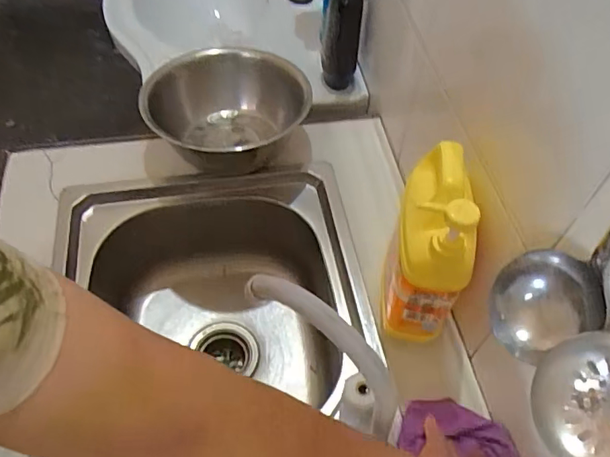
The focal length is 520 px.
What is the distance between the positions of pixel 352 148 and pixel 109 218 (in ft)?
1.27

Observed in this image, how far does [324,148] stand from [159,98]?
0.27 m

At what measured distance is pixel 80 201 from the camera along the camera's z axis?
739 millimetres

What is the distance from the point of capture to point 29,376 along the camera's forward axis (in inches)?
10.17

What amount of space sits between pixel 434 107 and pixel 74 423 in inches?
30.17

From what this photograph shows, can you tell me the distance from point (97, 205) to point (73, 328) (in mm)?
518

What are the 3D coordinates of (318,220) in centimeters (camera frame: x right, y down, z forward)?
(2.0, -1.3, 77.7)

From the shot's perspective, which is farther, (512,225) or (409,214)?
(512,225)

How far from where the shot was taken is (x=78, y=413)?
27.0 cm

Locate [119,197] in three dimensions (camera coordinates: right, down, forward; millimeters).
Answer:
(-271, -45, 758)

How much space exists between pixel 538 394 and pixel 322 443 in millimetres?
160

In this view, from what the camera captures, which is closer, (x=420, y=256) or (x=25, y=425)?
(x=25, y=425)

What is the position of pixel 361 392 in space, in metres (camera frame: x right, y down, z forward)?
(0.058, 0.167, 0.530)

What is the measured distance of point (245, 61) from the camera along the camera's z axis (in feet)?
2.75

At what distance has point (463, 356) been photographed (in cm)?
61.7

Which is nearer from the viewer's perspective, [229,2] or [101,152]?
[101,152]

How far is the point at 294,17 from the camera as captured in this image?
1176mm

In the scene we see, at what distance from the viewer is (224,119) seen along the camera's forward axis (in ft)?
2.86

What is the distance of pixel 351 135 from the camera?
84.8 cm

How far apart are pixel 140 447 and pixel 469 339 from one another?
458 mm

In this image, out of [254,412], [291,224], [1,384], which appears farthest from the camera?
[291,224]

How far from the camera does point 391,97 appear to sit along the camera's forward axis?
102.0cm

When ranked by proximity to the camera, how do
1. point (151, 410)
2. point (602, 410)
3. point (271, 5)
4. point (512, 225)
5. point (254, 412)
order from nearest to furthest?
point (151, 410) < point (254, 412) < point (602, 410) < point (512, 225) < point (271, 5)
